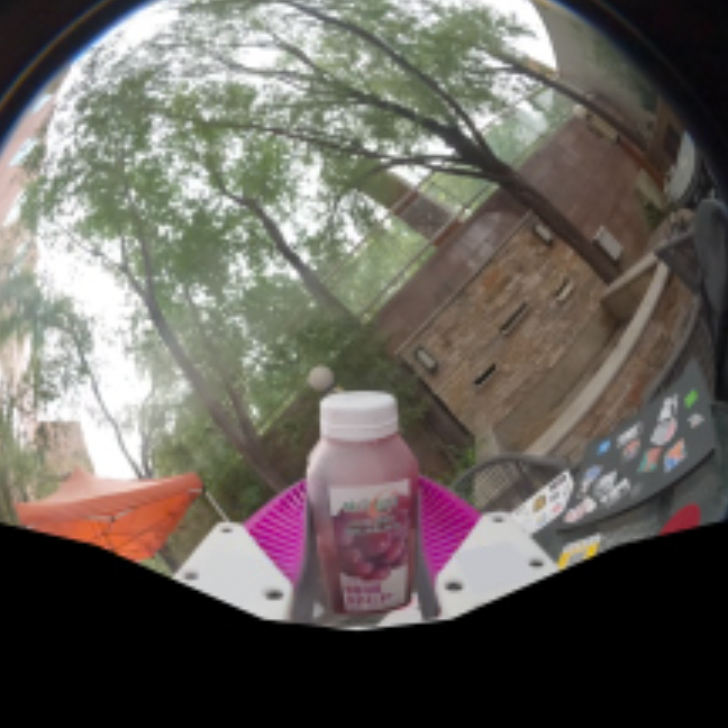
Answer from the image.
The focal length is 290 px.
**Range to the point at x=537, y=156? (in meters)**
Relative to the camera, the point at x=537, y=156 sits at a depth of 2.902 meters.

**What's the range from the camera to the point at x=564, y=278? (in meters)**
The distance from the camera to the point at x=564, y=278 is 2.928 meters.

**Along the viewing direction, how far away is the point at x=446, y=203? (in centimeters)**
From the viewpoint of this photo, the point at x=446, y=203 is 331.9 centimeters away.

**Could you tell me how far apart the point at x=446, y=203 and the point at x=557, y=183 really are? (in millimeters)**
Measured in 3D, the distance from the point at x=446, y=203 to the point at x=557, y=183 is 1821 millimeters.

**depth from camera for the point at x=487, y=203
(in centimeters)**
Relative to the camera, the point at x=487, y=203 sits at a depth of 321.9 centimeters.

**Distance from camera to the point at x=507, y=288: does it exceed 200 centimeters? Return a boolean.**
true

